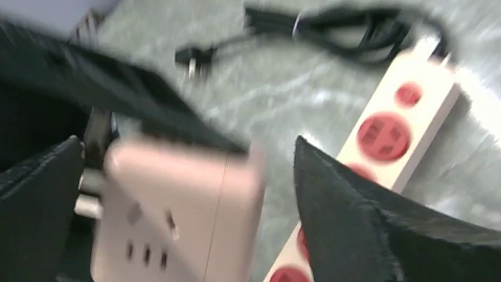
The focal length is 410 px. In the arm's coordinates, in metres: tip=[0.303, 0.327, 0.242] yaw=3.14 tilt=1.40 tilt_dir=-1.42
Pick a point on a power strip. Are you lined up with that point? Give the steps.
Power strip: pixel (414, 99)
Where the gripper would land if it went straight down: (193, 151)
Offset right in the picture: about 0.036 m
Offset up in the picture: about 0.082 m
Picture right, in the arm's axes = (cos(yaw), sin(yaw)) = (cos(3.14), sin(3.14)) = (-1.000, 0.002)
Picture up, in the arm's axes = (-sin(yaw), cos(yaw)) = (-0.002, -1.000)
Move = offset right * picture right + offset up * picture up = 0.036 * (-1.000, 0.002) + 0.082 * (-0.002, -1.000) = (-0.036, -0.082) m
Target = tip + move = (0.303, 0.327) + (-0.036, -0.082) = (0.267, 0.245) m
Distance to move = sqrt((-0.036)^2 + (-0.082)^2) = 0.090 m
Lined up (within 0.02 m)? 0.090 >= 0.02, so no
